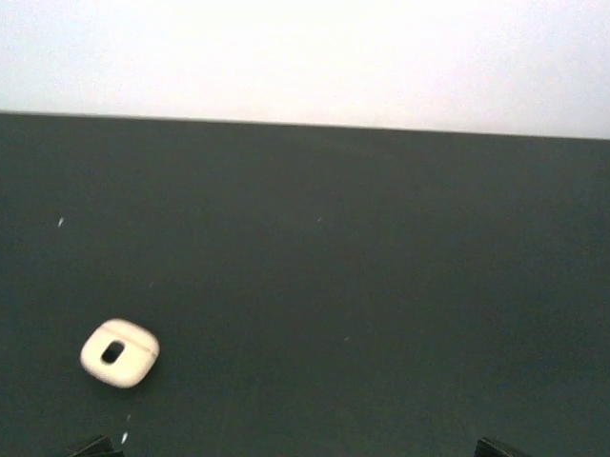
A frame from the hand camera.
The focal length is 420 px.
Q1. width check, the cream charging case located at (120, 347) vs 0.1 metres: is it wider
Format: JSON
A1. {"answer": false}

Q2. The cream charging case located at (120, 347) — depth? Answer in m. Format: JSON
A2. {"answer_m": 0.312}

